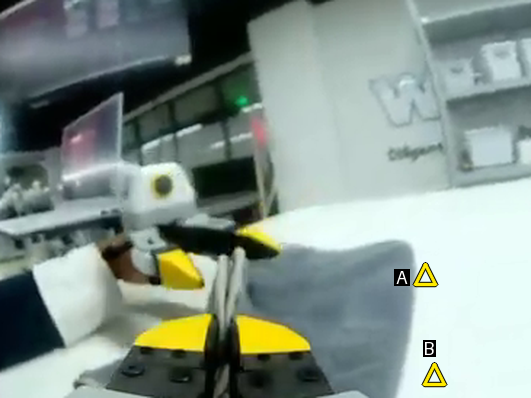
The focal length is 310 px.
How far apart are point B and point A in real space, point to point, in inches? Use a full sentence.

As the crow flies, point B to point A is 7.9 in.

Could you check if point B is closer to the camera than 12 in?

Yes.

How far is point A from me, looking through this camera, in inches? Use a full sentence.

The range from the camera to point A is 13.7 in.

